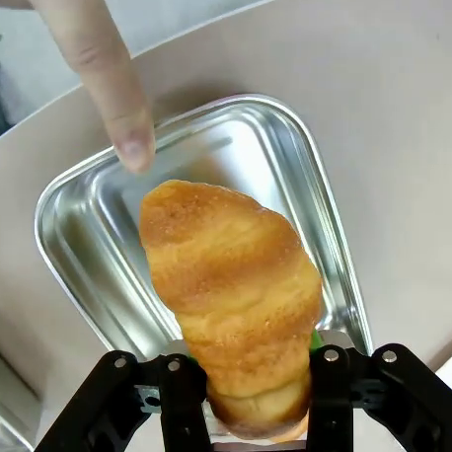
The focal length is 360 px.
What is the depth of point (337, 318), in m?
0.230
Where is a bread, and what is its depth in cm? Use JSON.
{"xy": [230, 304], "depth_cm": 9.6}
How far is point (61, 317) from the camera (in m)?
0.221
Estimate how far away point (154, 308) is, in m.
0.219
